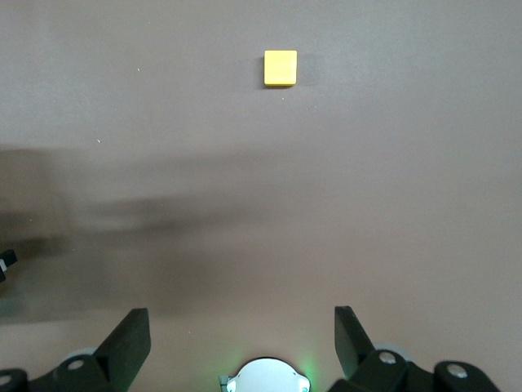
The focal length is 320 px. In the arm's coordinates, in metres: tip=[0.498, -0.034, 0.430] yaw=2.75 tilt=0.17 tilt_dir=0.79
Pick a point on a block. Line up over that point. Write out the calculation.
Block: pixel (280, 68)
Going straight down, the gripper lands at: (269, 165)
Error right in the picture ≈ 0.019 m
Error up in the picture ≈ 0.163 m
Picture right, in the arm's axes = (cos(yaw), sin(yaw)) = (cos(2.75), sin(2.75)) = (-0.924, 0.382)
Picture up, in the arm's axes = (-sin(yaw), cos(yaw)) = (-0.382, -0.924)
Move = error right × picture right + error up × picture up = 0.019 × (-0.924, 0.382) + 0.163 × (-0.382, -0.924) = (-0.080, -0.143) m
Target = tip + move = (0.498, -0.034) + (-0.080, -0.143) = (0.418, -0.177) m
Distance to move = √((-0.080)² + (-0.143)²) = 0.164 m
Lined up before the move (within 0.02 m)? 0.164 ≥ 0.02, so no
